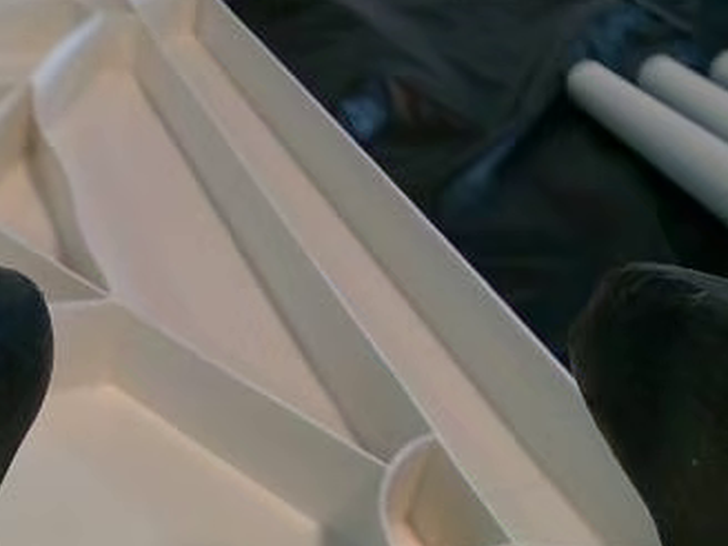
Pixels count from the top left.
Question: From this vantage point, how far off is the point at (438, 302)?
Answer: Approximately 28.9 cm.

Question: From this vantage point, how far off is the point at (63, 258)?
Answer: Approximately 27.5 cm.

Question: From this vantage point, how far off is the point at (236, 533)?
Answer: Approximately 20.9 cm.

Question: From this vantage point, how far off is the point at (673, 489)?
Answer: Approximately 9.0 cm.

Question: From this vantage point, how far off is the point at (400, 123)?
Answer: Approximately 43.7 cm.

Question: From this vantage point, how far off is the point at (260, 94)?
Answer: Approximately 39.8 cm.

